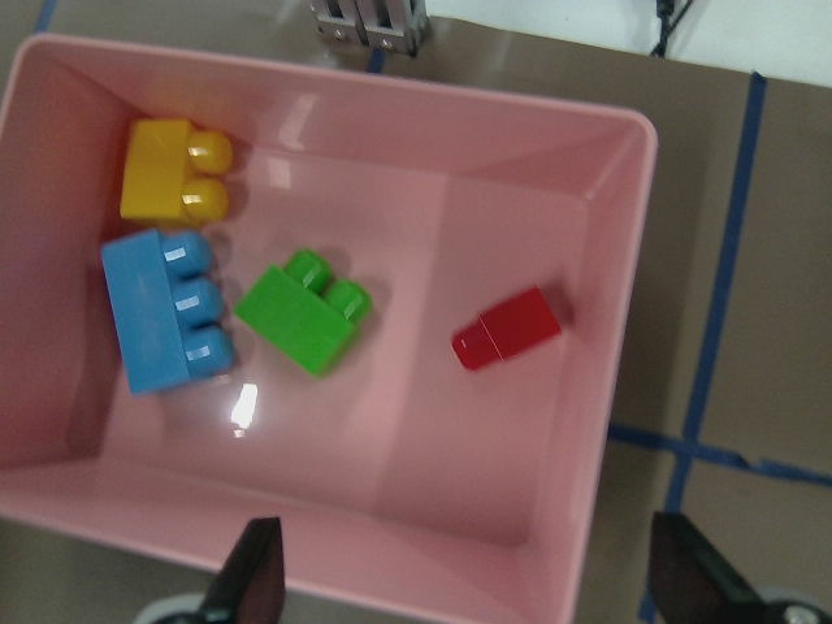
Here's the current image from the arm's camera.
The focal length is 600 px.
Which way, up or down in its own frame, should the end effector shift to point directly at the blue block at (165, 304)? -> up
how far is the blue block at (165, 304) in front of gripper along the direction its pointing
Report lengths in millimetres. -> 215 mm
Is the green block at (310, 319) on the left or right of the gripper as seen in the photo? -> left
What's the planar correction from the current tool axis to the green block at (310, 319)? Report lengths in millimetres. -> left by 79 mm, then up by 30 mm
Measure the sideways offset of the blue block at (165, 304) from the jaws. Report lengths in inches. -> left by 6.6 in
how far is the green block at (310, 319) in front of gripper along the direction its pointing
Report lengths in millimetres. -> 216 mm
